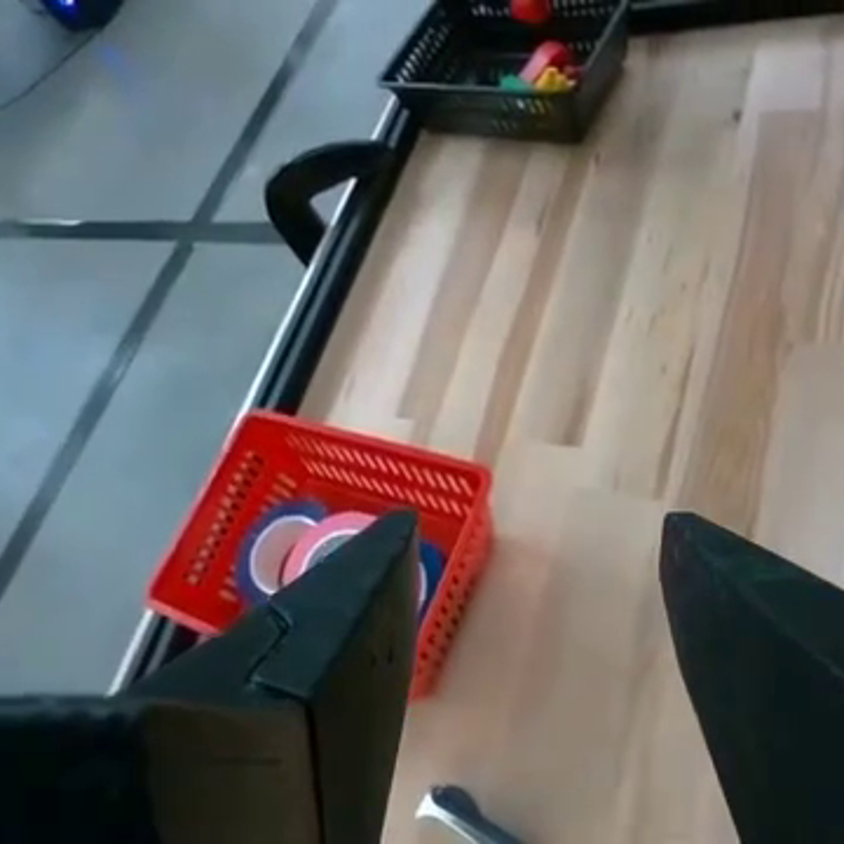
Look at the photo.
Still short of the red basket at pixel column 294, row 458 after the jaws advance 0.19 metres straight ahead?
1. No 2. Yes
2
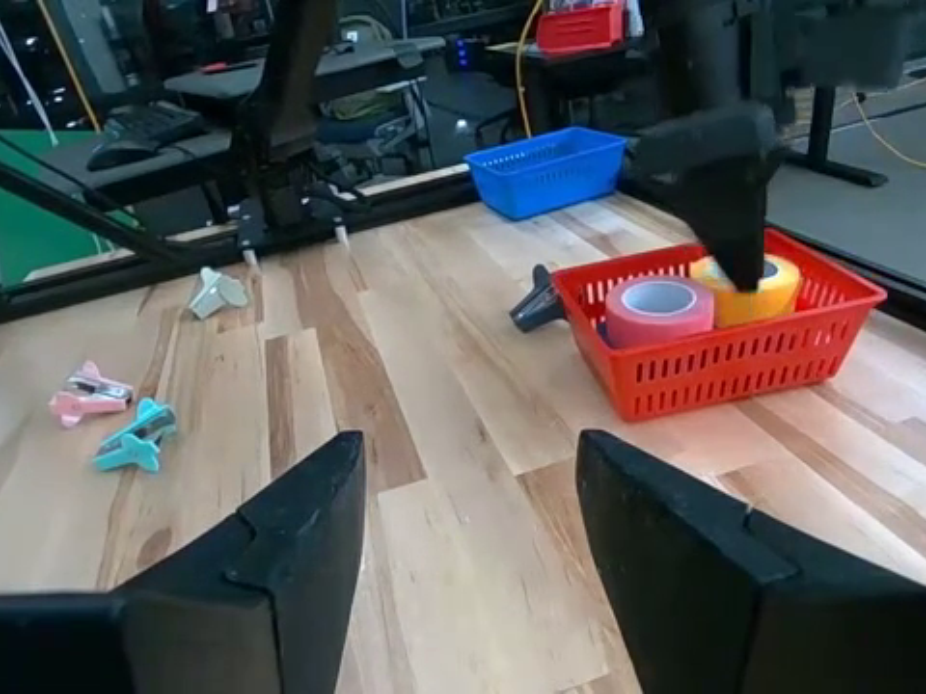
Still short of the red basket at pixel column 724, row 365 after the jaws advance 0.4 metres straight ahead?
1. Yes 2. No
2
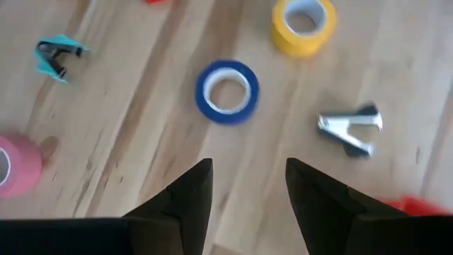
Still short of the blue tape roll at pixel column 224, row 69 after the jaws advance 0.2 metres straight ahead?
1. Yes 2. No
2
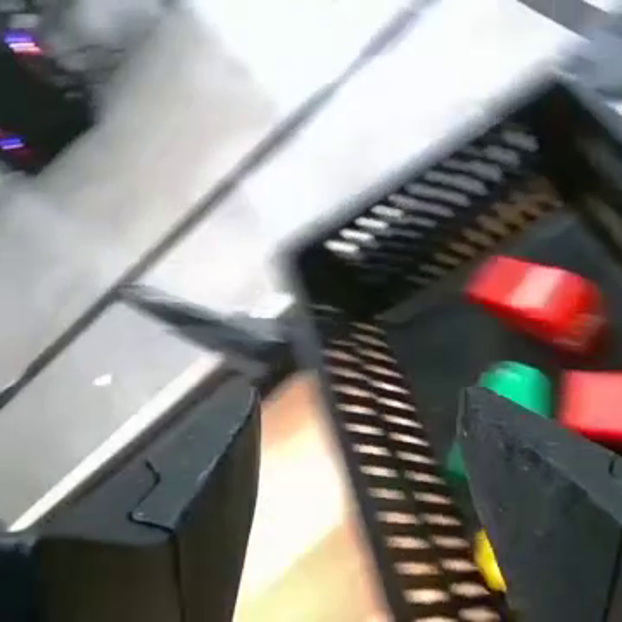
Still short of the black slotted plastic basket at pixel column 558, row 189 after the jaws advance 0.16 metres straight ahead?
1. Yes 2. No
2
